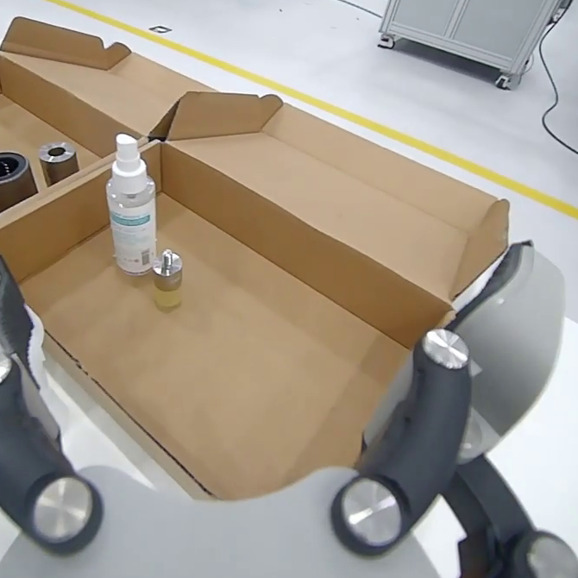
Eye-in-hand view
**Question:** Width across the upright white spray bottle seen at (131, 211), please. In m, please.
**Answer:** About 0.039 metres across.

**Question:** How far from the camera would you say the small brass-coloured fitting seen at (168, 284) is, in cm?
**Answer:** 35.6 centimetres.

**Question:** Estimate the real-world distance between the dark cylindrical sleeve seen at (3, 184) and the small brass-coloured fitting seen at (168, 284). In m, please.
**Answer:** Around 0.176 metres.

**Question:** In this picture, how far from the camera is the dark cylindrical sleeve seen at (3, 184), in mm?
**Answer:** The depth is 372 millimetres.

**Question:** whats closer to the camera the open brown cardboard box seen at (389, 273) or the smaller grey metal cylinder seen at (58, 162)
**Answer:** It looks like the open brown cardboard box is nearer.

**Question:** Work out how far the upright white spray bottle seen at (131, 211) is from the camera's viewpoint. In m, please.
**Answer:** About 0.344 metres from the camera.

